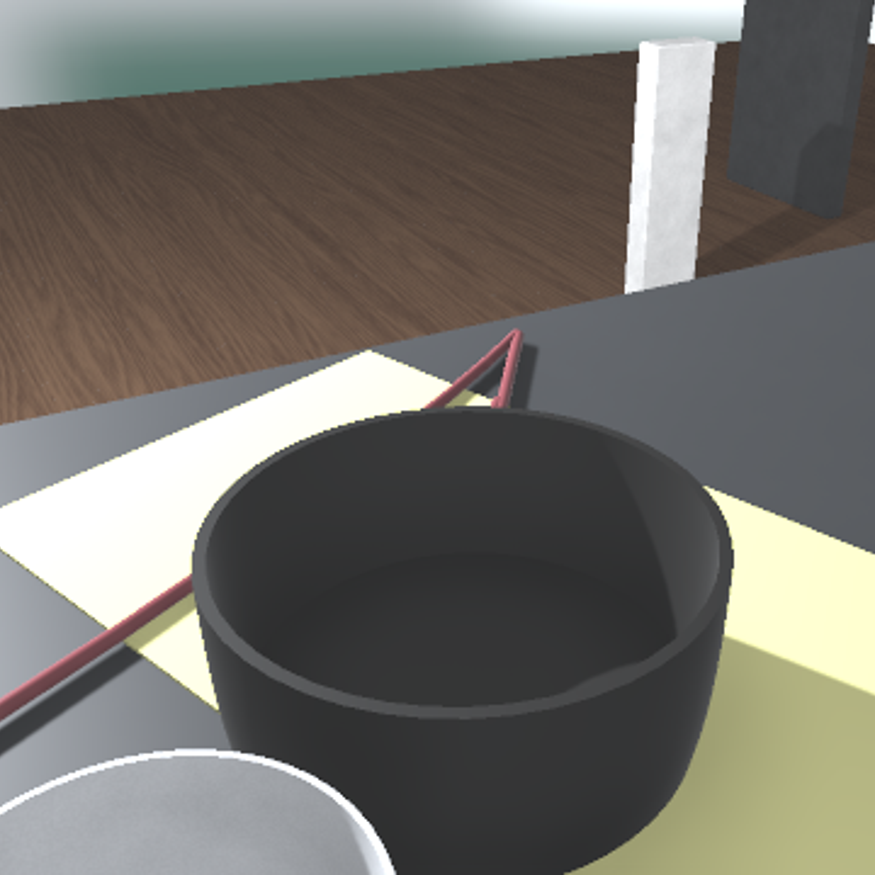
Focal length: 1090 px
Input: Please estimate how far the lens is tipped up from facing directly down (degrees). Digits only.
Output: 61
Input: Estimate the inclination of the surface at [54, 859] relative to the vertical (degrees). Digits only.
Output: 1
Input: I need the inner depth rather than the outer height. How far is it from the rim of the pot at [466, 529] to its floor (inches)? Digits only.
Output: 2.3
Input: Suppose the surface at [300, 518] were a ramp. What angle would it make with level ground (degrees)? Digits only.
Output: 88
